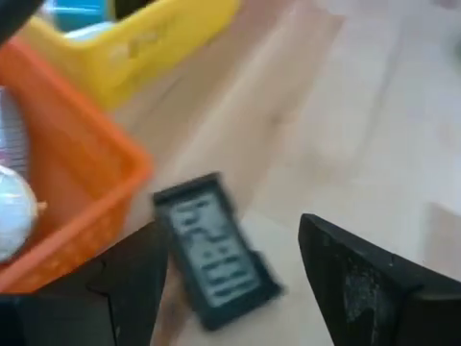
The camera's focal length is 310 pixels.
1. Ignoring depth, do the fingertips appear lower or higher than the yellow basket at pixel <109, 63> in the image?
The fingertips are lower in the image.
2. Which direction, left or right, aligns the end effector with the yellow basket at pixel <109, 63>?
Hmm, left.
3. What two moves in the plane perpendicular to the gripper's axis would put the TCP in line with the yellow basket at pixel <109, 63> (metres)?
It's 0.059 metres to the left and 0.055 metres up in the gripper's frame.
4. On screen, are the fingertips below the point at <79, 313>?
No.
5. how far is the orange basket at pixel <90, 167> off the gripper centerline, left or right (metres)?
0.061 metres to the left.
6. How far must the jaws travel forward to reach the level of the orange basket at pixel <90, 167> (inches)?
1.1 inches in the pointing direction.
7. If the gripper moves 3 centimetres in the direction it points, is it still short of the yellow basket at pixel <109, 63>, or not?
yes
